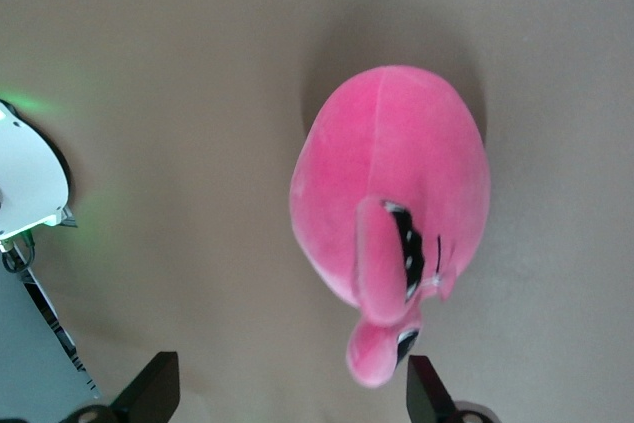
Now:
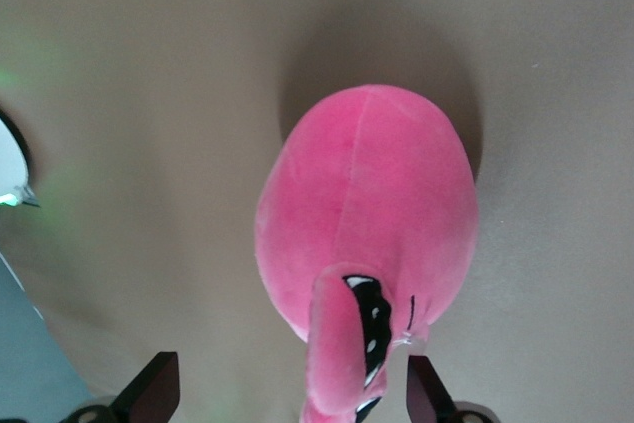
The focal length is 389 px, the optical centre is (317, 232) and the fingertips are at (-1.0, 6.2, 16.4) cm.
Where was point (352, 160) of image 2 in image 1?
[375, 122]
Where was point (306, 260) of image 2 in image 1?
[343, 208]
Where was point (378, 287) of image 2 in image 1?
[409, 217]
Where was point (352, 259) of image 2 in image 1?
[385, 194]
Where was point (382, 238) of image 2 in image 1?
[408, 182]
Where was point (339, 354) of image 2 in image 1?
[383, 256]
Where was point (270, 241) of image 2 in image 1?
[308, 201]
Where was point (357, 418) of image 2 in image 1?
[398, 350]
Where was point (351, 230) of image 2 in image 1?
[380, 177]
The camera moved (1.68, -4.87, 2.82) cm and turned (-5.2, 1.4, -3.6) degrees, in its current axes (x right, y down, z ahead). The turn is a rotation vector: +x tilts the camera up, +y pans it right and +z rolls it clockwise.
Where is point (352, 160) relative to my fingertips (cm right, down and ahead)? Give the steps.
In image 1: (375, 122)
Lens distortion: small
Corrected for the turn = (375, 122) rotated by (5.2, -1.4, 3.6) degrees = (375, 87)
Shift in y = 87 - 160 = -73 px
Pixels from centre = 87 - 232 = -145 px
Depth = (focal length · move down - pixels from centre · move ahead) / shift = (389 · (-4.87) - (-145) · 2.82) / (-73) = (-1894.43 - (-408.9)) / (-73) = -1485.53 / (-73) = 20.3 cm
Right of the camera = (x - centre x) · depth / focal length = (352 - 317) · 20.3 / 389 = 1.8 cm
Down from the camera = (y - centre y) · depth / focal length = (160 - 232) · 20.3 / 389 = -3.8 cm
From the fingertips = (right, down, depth) - fingertips = (1.8, -3.8, 20.3) - (-1.0, 6.2, 16.4) = (2.8, -10.0, 3.9) cm
Is that point where the fingertips would close? no
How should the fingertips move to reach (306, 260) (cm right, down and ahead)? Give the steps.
In image 1: (343, 208)
Lens distortion: small
Corrected for the turn = (343, 208) rotated by (5.2, -1.4, 3.6) degrees = (336, 174)
Shift in y = 174 - 260 = -86 px
Pixels from centre = 174 - 232 = -58 px
Depth = (focal length · move down - pixels from centre · move ahead) / shift = (389 · (-4.87) - (-58) · 2.82) / (-86) = (-1894.43 - (-163.56)) / (-86) = -1730.87 / (-86) = 20.1 cm
Right of the camera = (x - centre x) · depth / focal length = (306 - 317) · 20.1 / 389 = -0.6 cm
Down from the camera = (y - centre y) · depth / focal length = (260 - 232) · 20.1 / 389 = 1.4 cm
From the fingertips = (right, down, depth) - fingertips = (-0.6, 1.4, 20.1) - (-1.0, 6.2, 16.4) = (0.4, -4.8, 3.7) cm
Is that point where the fingertips would close? no
